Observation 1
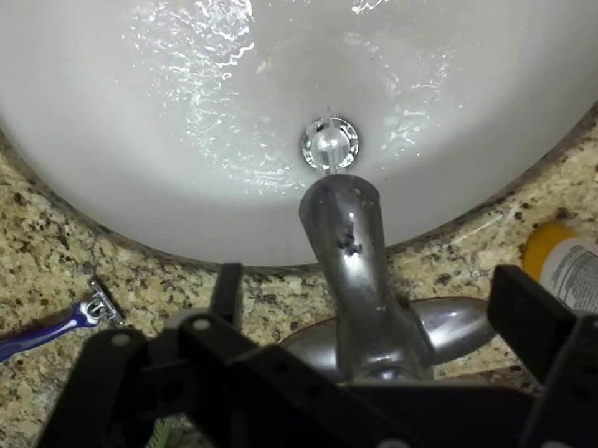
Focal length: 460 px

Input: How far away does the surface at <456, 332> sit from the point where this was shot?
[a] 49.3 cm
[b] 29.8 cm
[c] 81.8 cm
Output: b
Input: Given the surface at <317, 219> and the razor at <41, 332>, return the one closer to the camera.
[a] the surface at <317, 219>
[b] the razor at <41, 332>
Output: a
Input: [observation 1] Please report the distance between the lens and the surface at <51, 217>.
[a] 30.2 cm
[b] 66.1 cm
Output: a
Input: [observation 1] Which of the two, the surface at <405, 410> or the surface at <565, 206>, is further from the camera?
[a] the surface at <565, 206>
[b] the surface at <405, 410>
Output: a
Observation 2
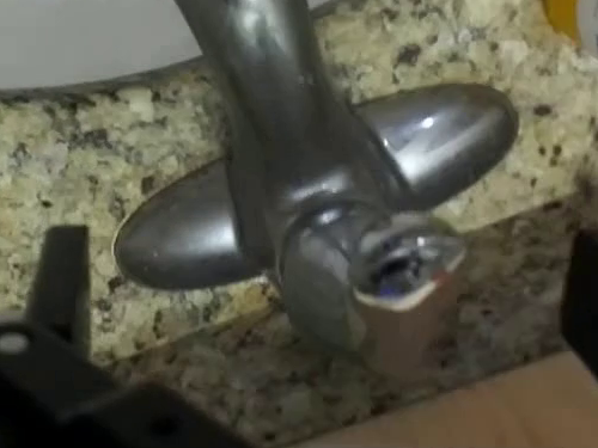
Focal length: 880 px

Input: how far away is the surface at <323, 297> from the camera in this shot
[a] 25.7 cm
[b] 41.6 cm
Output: a
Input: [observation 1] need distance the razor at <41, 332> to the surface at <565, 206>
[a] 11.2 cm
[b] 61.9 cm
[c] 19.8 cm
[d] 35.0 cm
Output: d
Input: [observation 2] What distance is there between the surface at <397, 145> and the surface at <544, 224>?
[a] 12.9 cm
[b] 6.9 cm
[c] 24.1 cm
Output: b
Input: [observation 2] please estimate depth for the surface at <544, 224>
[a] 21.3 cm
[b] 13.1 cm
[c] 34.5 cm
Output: c
